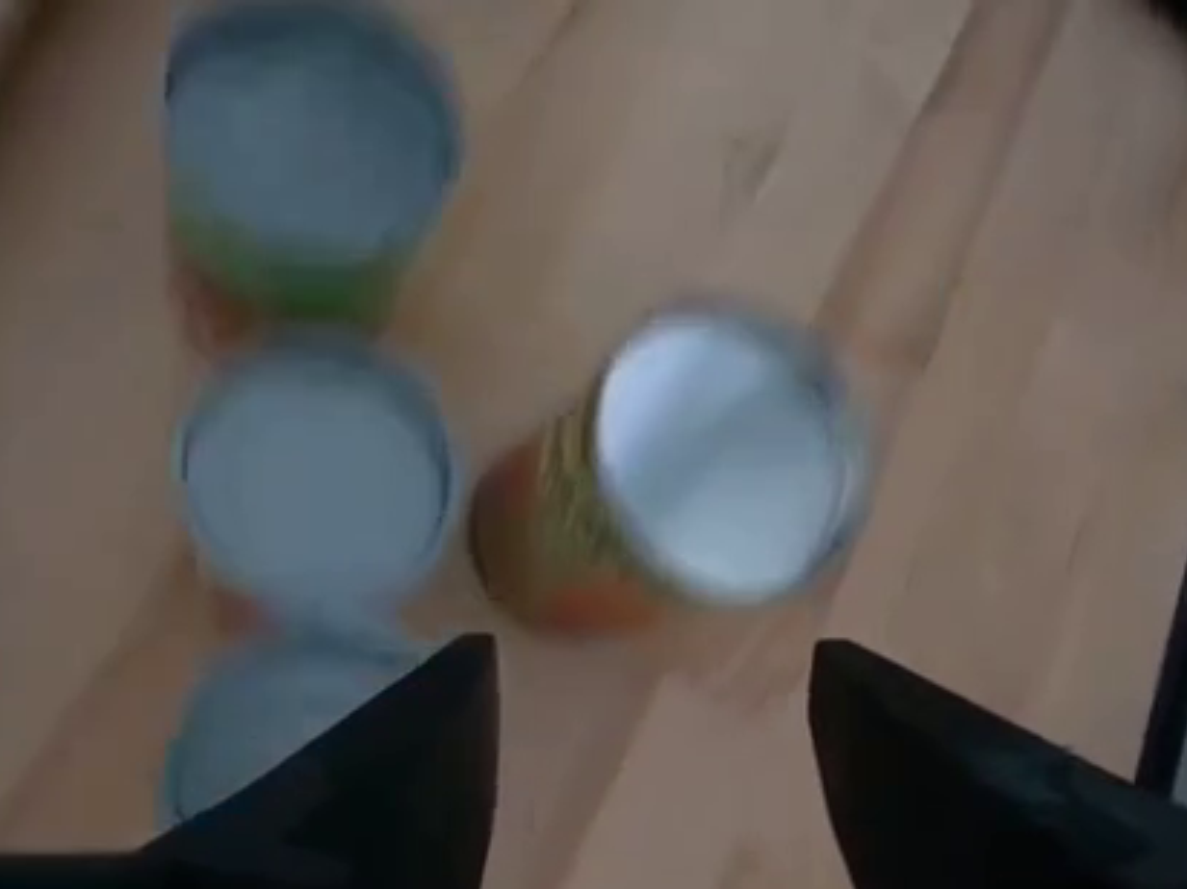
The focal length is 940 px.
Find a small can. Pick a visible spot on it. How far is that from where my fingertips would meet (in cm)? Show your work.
Where the fingertips would meet: pixel (673, 691), depth ≈ 11.0 cm
Small can: pixel (313, 445), depth ≈ 21.6 cm
Ahead = object depth - fingertip depth = 21.6 - 11.0 = 10.6 cm
Right of the fingertips ≈ -7.3 cm
Down from the fingertips ≈ -3.8 cm
Straight-line distance = √(ahead² + right² + down²) = √(10.6² + (-7.3)² + (-3.8)²) = 13.4 cm
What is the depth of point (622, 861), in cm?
27.6
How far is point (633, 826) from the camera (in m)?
0.28
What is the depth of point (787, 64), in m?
0.37
